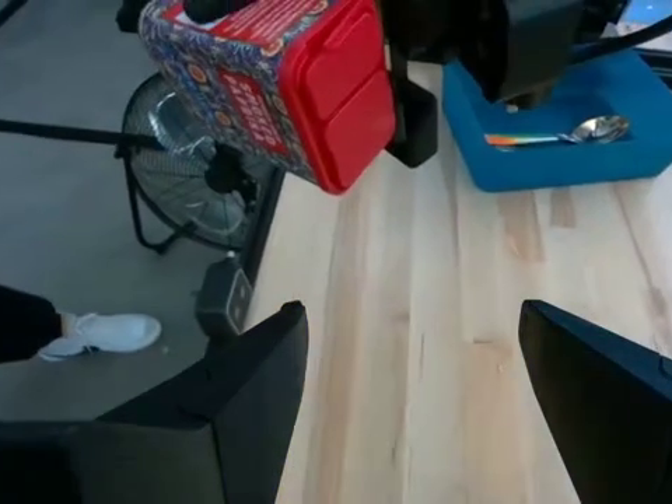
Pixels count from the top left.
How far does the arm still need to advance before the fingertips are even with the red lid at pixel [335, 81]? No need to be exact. 69 mm or so.
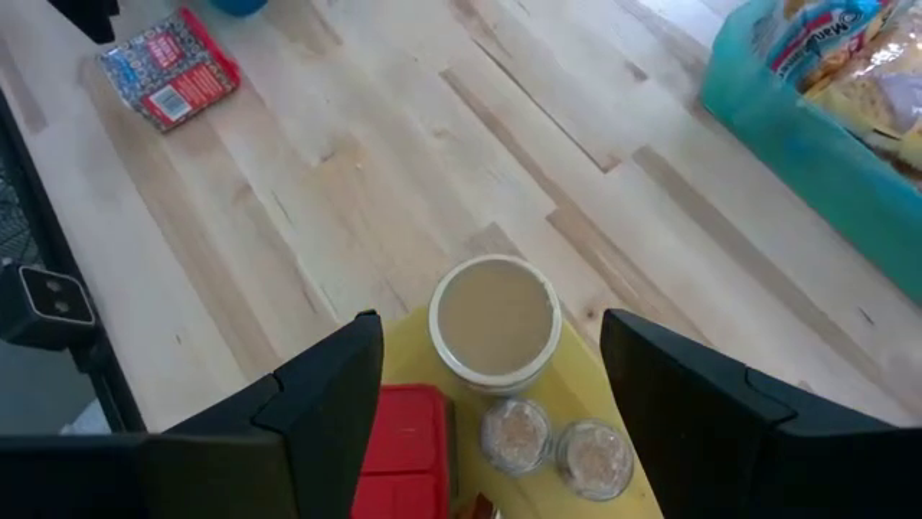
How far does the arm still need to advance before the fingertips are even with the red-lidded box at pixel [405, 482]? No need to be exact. 67 mm or so.
